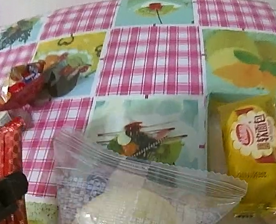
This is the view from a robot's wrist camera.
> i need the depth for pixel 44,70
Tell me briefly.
In this image, the depth of pixel 44,70 is roughly 0.340 m.
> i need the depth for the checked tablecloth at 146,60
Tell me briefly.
In this image, the depth of the checked tablecloth at 146,60 is roughly 0.307 m.
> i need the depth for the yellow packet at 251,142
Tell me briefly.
In this image, the depth of the yellow packet at 251,142 is roughly 0.157 m.
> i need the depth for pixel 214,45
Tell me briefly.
In this image, the depth of pixel 214,45 is roughly 0.303 m.
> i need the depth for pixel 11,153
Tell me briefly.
In this image, the depth of pixel 11,153 is roughly 0.175 m.
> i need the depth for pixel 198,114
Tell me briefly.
In this image, the depth of pixel 198,114 is roughly 0.254 m.
